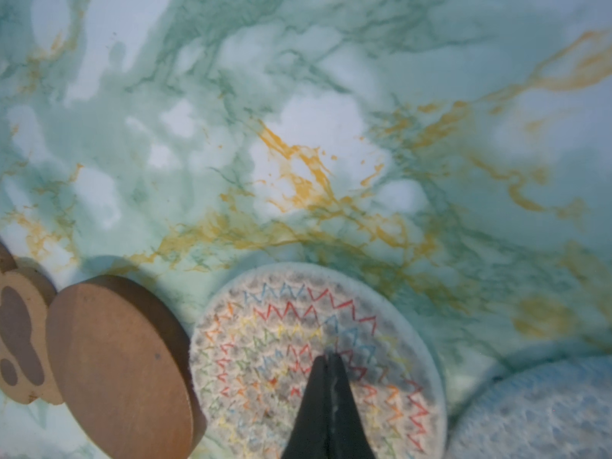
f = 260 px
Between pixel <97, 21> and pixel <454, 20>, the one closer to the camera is pixel <454, 20>.
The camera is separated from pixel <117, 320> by 0.130 m.
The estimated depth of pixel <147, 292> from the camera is 0.131 m.
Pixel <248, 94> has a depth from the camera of 0.093 m.
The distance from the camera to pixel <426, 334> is 0.088 m.
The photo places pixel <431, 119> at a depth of 0.074 m.
